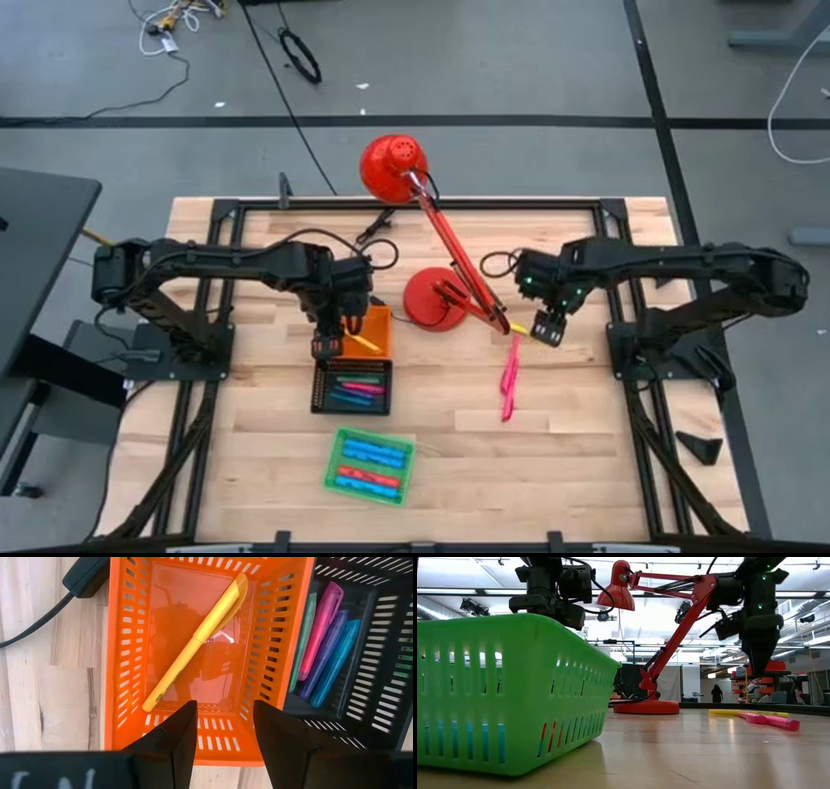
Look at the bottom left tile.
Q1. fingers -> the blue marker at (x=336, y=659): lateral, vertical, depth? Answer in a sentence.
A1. You'd move 4.2 in right, 0.1 in up and 3.5 in forward.

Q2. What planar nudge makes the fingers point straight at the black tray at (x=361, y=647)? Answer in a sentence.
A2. Shift 5.4 in right and 0.5 in up.

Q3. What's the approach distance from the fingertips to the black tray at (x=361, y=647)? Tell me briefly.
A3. 3.9 in from the fingertips.

